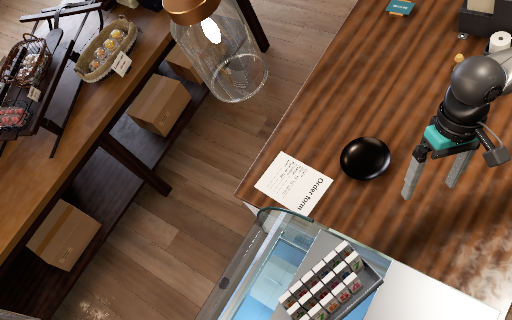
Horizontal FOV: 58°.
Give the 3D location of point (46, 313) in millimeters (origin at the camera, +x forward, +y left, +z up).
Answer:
(2400, 1094, -801)

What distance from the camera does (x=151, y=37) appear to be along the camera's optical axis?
7.513ft

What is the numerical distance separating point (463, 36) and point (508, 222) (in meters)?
0.627

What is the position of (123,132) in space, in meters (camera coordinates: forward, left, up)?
(2.837, 0.818, 0.170)

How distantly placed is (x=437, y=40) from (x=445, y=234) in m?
0.665

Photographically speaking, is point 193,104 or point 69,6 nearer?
point 69,6

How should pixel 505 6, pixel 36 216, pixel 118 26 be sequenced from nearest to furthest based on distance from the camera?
pixel 505 6
pixel 36 216
pixel 118 26

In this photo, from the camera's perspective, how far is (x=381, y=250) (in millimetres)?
1250

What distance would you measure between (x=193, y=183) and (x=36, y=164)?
0.903m

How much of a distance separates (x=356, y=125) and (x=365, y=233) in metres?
0.360

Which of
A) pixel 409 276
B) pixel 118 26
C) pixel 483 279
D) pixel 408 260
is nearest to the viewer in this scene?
pixel 409 276

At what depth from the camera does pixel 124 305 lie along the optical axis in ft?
8.286

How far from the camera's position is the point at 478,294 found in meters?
1.122

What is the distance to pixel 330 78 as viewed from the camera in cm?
158.2

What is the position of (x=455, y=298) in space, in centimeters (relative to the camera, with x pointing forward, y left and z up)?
(91.7, -39.8, -27.6)

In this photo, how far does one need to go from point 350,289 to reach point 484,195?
0.537 m

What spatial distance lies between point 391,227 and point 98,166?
200.8 cm

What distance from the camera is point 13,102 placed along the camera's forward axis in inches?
86.69

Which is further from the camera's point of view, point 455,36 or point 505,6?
point 455,36

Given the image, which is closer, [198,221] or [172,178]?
[198,221]

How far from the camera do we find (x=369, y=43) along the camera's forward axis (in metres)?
1.596

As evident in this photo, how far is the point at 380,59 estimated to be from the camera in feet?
5.081

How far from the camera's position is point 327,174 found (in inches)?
55.63
